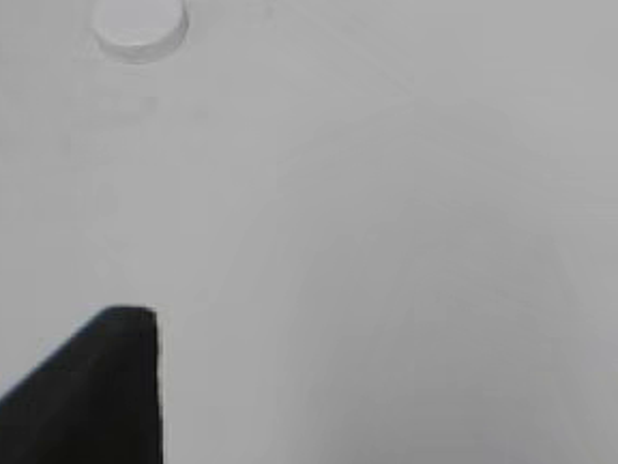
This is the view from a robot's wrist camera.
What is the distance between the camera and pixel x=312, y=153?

0.409 m

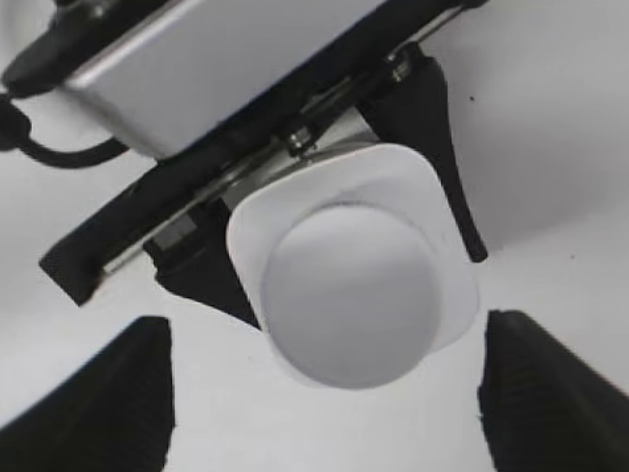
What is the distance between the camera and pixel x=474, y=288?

0.164 m

